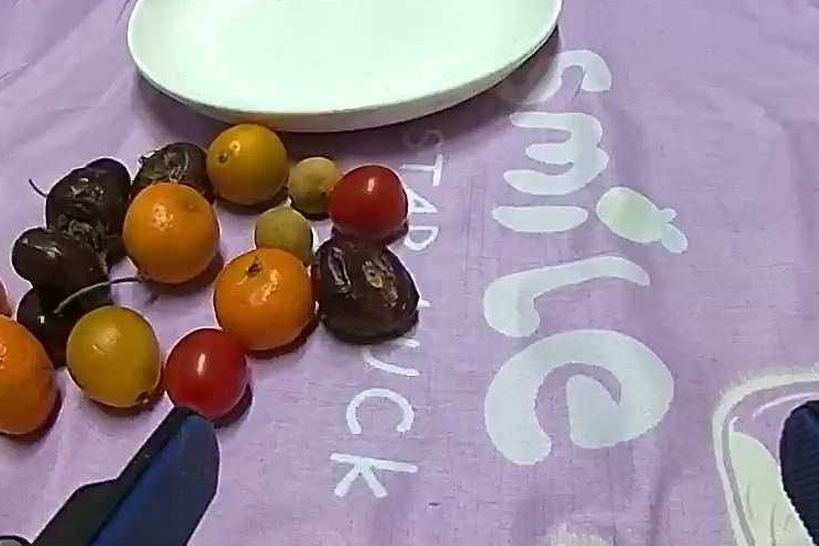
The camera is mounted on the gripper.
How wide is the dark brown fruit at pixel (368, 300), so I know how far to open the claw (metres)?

0.037

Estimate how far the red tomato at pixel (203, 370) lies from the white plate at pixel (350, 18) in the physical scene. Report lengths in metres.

0.260

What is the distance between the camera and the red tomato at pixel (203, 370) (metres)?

0.205

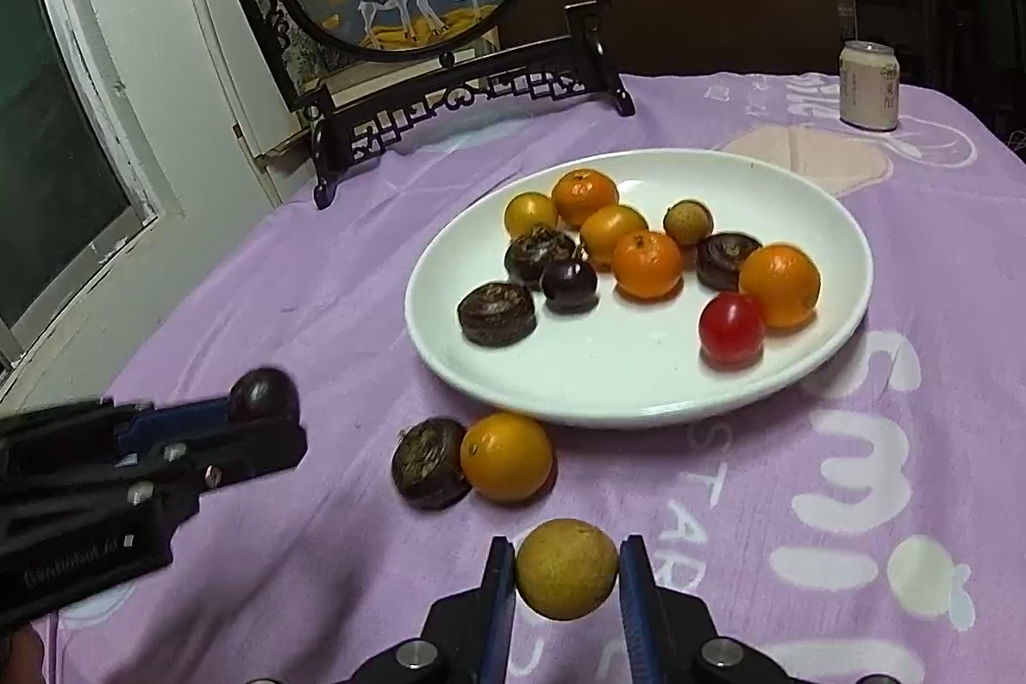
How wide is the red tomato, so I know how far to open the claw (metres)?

0.029

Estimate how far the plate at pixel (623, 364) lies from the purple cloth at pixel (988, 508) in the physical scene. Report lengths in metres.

0.180

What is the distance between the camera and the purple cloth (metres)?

0.163

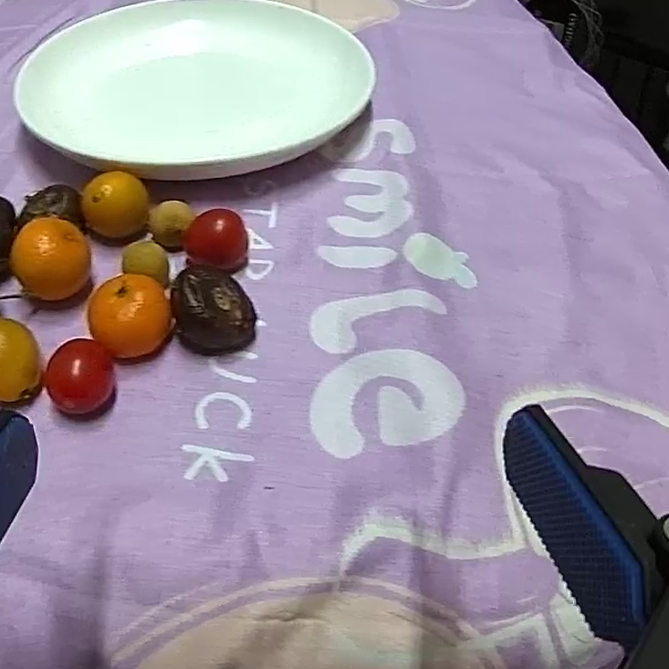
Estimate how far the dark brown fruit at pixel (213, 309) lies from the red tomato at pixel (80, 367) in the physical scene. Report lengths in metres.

0.061

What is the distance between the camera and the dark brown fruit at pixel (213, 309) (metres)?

0.238

